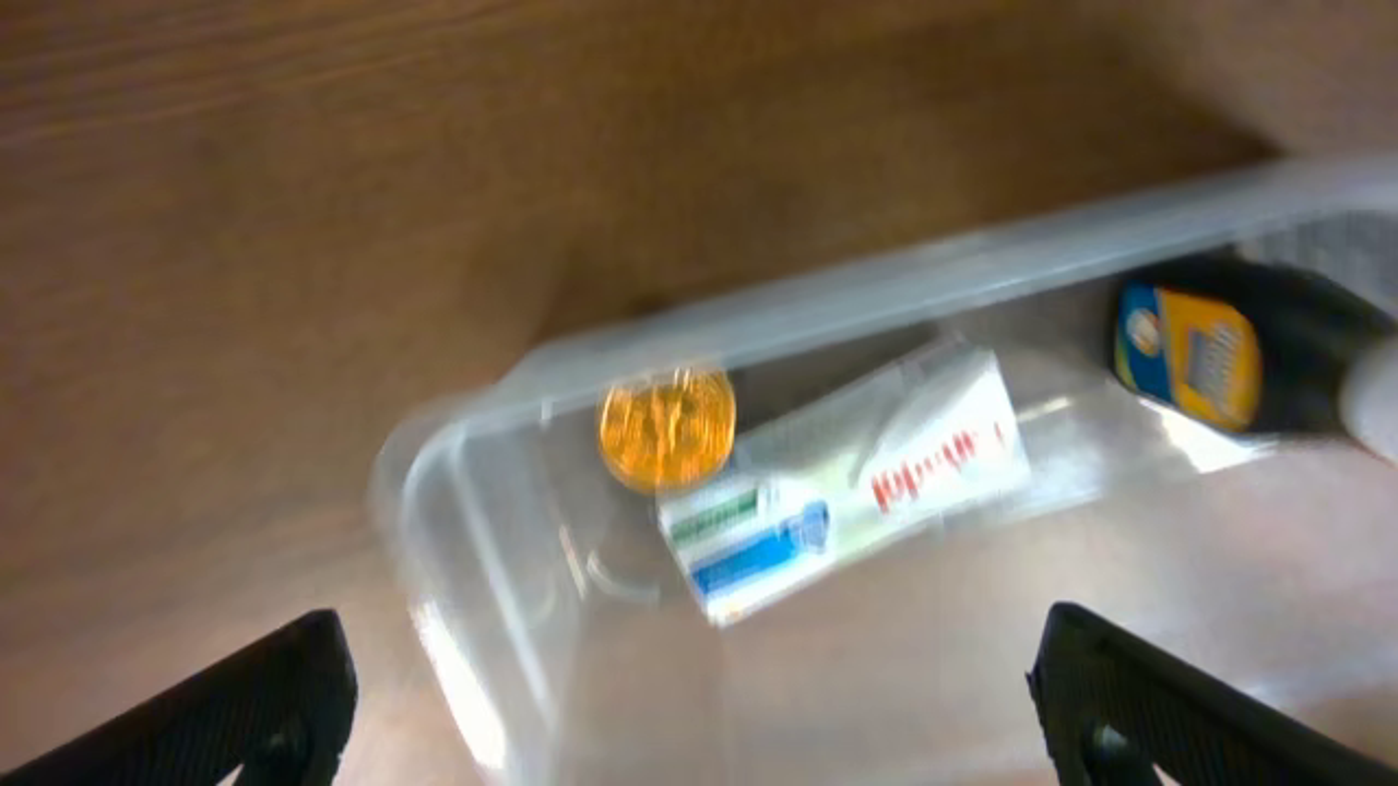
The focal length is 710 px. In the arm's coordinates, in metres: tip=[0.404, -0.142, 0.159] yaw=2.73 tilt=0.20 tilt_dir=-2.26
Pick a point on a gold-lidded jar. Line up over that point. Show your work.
Gold-lidded jar: pixel (667, 418)
Going straight down, the gripper lands at: (677, 409)
Gap right in the image ~ -0.003 m
Gap up in the image ~ -0.003 m
Image right, in the arm's axes = (cos(yaw), sin(yaw)) = (cos(2.73), sin(2.73)) = (-0.916, 0.400)
Image up, in the arm's axes = (-sin(yaw), cos(yaw)) = (-0.400, -0.916)
Move = gap right * image right + gap up * image up = -0.003 * (-0.916, 0.400) + (-0.003) * (-0.400, -0.916) = (0.004, 0.002) m
Target = tip + move = (0.404, -0.142) + (0.004, 0.002) = (0.408, -0.140) m
Distance to move = sqrt(0.004**2 + 0.002**2) = 0.004 m
Lined up before moving (within 0.02 m)? 0.004 < 0.02, so yes
